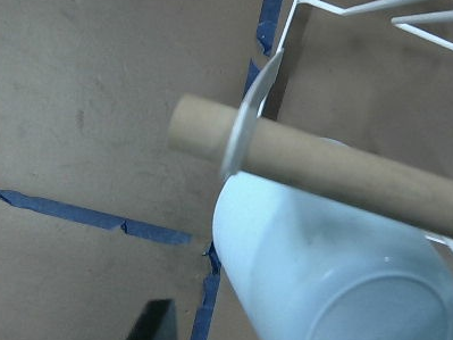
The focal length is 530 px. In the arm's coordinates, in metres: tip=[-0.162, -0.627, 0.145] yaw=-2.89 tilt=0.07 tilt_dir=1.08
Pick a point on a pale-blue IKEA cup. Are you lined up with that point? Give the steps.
Pale-blue IKEA cup: at (316, 284)
Spot straight below the gripper: (334, 313)
Gap right in the picture ≈ -0.005 m
Gap up in the picture ≈ 0.016 m
Picture right, in the arm's axes = (cos(yaw), sin(yaw)) = (cos(-2.89), sin(-2.89)) = (-0.969, -0.249)
Picture up, in the arm's axes = (-sin(yaw), cos(yaw)) = (0.249, -0.969)
Move = gap right · picture right + gap up · picture up = -0.005 · (-0.969, -0.249) + 0.016 · (0.249, -0.969) = (0.009, -0.014) m
Target = tip + move = (-0.162, -0.627) + (0.009, -0.014) = (-0.153, -0.641) m
Distance to move = √(0.009² + (-0.014)²) = 0.017 m
Lined up (within 0.02 m)? 0.017 < 0.02, so yes
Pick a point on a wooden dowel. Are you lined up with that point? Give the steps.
Wooden dowel: at (441, 199)
Spot straight below the gripper: (334, 313)
Gap right in the picture ≈ 0.024 m
Gap up in the picture ≈ 0.045 m
Picture right, in the arm's axes = (cos(yaw), sin(yaw)) = (cos(-2.89), sin(-2.89)) = (-0.969, -0.249)
Picture up, in the arm's axes = (-sin(yaw), cos(yaw)) = (0.249, -0.969)
Move = gap right · picture right + gap up · picture up = 0.024 · (-0.969, -0.249) + 0.045 · (0.249, -0.969) = (-0.012, -0.050) m
Target = tip + move = (-0.162, -0.627) + (-0.012, -0.050) = (-0.174, -0.677) m
Distance to move = √((-0.012)² + (-0.050)²) = 0.051 m
Lined up (within 0.02 m)? 0.051 ≥ 0.02, so no
